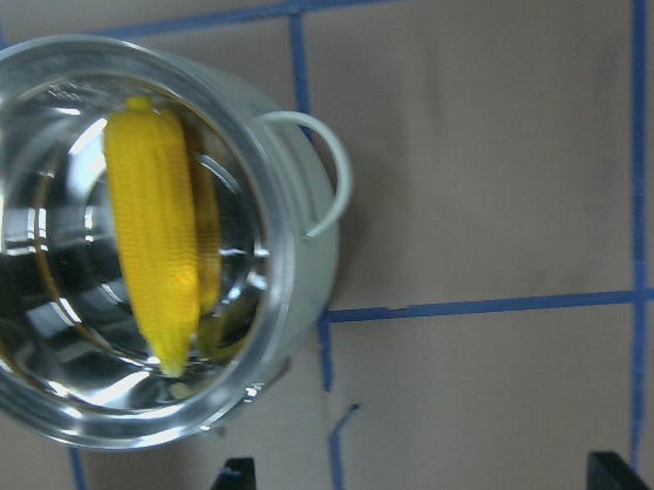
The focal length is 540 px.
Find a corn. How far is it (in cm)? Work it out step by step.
Location: (159, 239)
Edges: (149, 101), (186, 361)
Apparent size = √((186 − 149)² + (361 − 101)²) = 263 px
Real size ≈ 17.4 cm
Depth = focal length × real size ÷ apparent size = 540 × 17.4 ÷ 263 = 35.7 cm
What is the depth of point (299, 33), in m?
0.399
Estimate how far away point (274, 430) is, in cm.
45.7
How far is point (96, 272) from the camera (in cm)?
40.8
